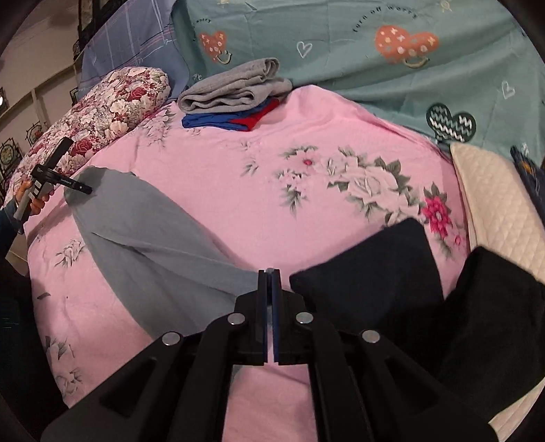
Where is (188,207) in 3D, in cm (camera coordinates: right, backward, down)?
(-13.5, -32.3, -2.1)

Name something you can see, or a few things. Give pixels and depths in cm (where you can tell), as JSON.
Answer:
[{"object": "cream quilted cover", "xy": [498, 204]}, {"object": "pants", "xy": [141, 239], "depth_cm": 26.9}]

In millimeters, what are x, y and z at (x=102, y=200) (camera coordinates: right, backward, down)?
(-356, -342, -43)

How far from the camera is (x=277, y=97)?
0.494 metres

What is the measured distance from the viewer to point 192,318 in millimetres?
203

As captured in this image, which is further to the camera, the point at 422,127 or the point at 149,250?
the point at 422,127

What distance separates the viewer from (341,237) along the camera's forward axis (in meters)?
0.273

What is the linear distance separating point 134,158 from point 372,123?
605 mm

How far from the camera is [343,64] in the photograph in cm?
39.2

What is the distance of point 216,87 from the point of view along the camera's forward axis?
16.52 inches

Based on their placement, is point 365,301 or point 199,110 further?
point 199,110

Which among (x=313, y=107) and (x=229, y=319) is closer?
(x=229, y=319)

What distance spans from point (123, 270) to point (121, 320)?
0.075m

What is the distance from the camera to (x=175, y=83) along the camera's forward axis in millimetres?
648

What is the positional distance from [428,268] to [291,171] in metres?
0.262

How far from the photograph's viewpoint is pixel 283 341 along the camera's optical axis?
0.069 m

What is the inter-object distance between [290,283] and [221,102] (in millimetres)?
448

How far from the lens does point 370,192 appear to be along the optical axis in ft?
1.046
